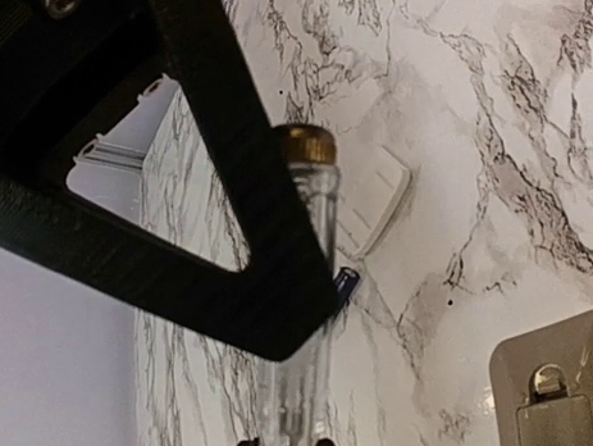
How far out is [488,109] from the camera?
0.529 ft

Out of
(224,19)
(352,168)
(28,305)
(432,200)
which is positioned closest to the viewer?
(224,19)

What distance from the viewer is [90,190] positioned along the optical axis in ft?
2.490

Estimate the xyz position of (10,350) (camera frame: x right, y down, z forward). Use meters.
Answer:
(-0.443, 0.197, 0.552)

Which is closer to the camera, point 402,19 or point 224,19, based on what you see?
point 224,19

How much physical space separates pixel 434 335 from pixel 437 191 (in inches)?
2.39

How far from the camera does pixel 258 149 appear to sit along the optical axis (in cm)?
6.1

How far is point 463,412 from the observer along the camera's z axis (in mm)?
147

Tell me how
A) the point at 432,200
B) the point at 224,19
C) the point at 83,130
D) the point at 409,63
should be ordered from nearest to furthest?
the point at 224,19 < the point at 83,130 < the point at 432,200 < the point at 409,63

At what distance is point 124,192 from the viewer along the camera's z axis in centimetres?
79.0

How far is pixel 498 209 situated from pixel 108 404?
2.113 ft

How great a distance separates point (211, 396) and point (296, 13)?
0.330 m

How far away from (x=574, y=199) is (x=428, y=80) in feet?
0.314

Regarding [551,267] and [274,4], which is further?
[274,4]

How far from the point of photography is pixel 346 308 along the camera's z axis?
0.721 feet

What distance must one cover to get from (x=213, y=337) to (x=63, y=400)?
656 mm

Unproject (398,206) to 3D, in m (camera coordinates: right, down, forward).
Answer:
(0.048, -0.008, 0.199)

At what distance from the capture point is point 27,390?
0.538 metres

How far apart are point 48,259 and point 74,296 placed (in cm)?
69.4

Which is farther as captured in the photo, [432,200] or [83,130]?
[432,200]

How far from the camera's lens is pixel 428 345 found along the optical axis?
0.169 m

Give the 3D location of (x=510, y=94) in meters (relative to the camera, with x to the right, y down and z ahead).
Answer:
(0.085, -0.051, 0.152)

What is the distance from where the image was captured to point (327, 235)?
73 mm
